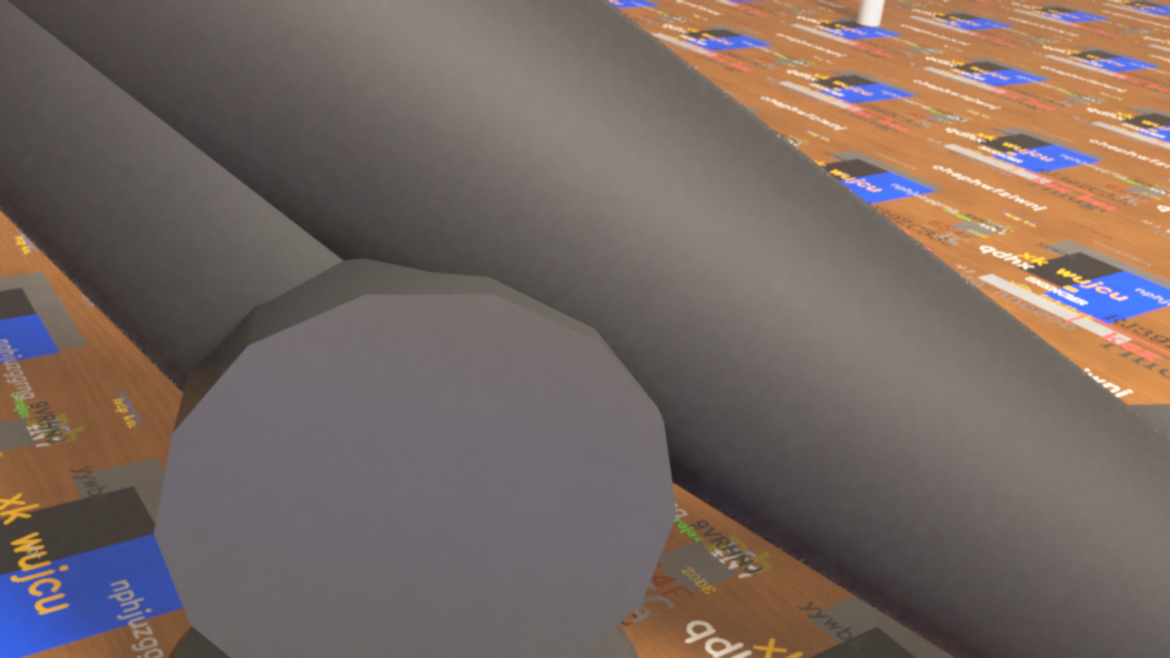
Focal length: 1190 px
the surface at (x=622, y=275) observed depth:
239 mm
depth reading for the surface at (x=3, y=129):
221 mm
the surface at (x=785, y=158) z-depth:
261 mm
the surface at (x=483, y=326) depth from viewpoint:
234 mm
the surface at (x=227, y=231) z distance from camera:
235 mm
